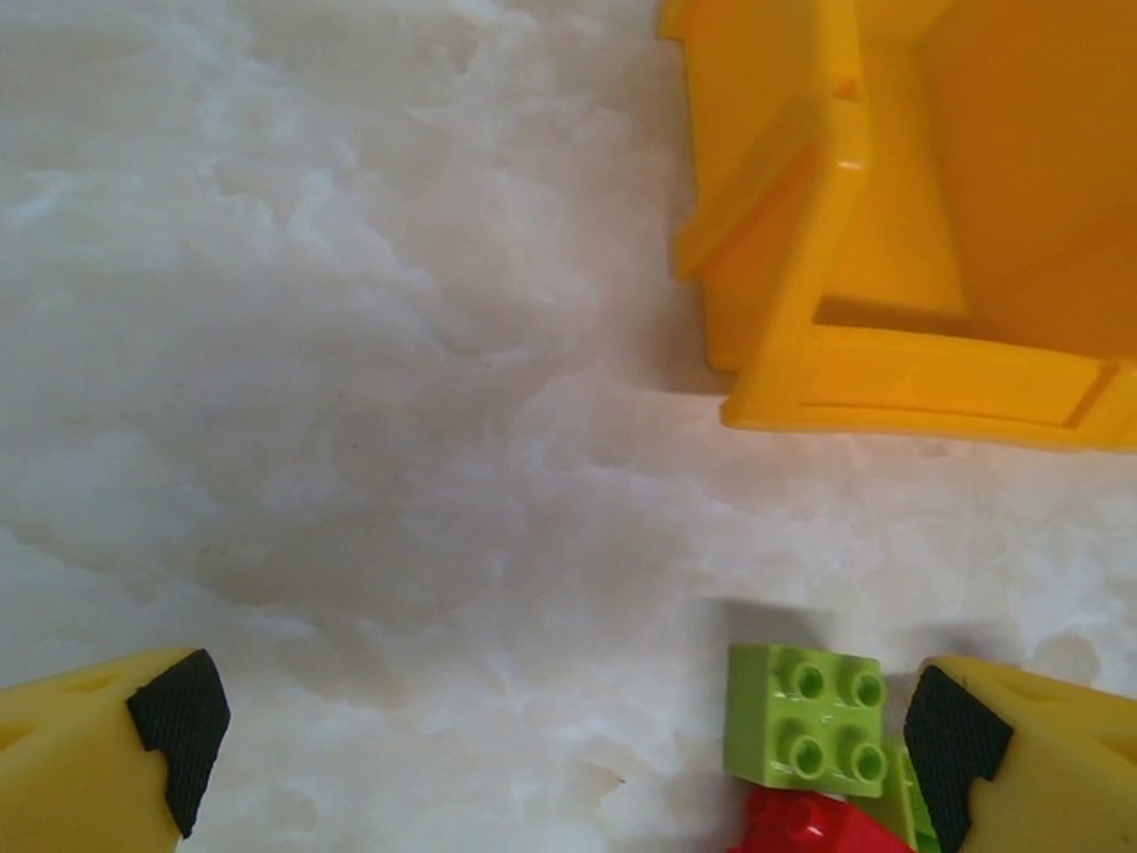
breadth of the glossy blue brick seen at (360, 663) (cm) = Not in frame
